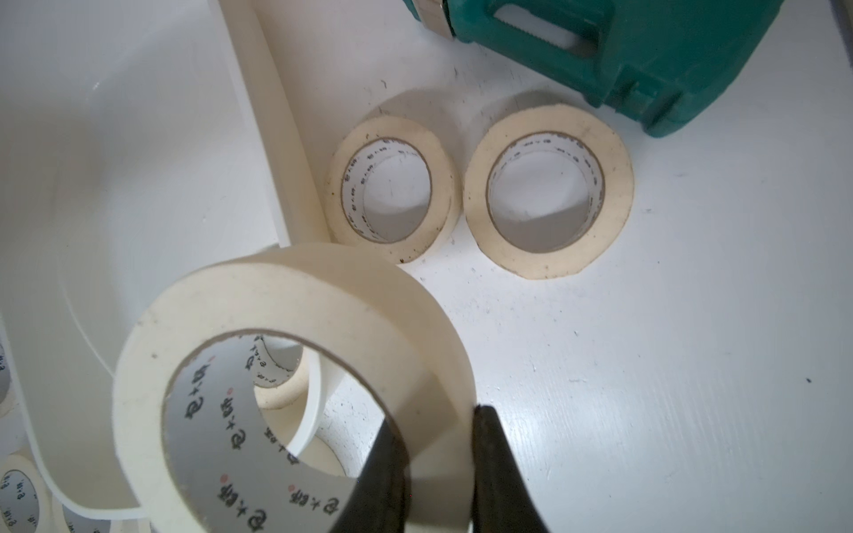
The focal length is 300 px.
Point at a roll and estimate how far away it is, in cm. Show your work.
Position in the image: (561, 130)
Edge pixels: (478, 145), (616, 237)
Span in the image = sqrt((616 - 478)^2 + (237 - 145)^2) = 166 px
True span: about 11.4 cm
Depth = focal length * true span / span in the image = 300 * 11.4 / 166 = 20.6 cm
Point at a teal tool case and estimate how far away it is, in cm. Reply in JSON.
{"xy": [673, 49], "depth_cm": 17.9}
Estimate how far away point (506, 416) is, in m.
0.258
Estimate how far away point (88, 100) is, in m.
0.358
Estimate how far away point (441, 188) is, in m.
0.232
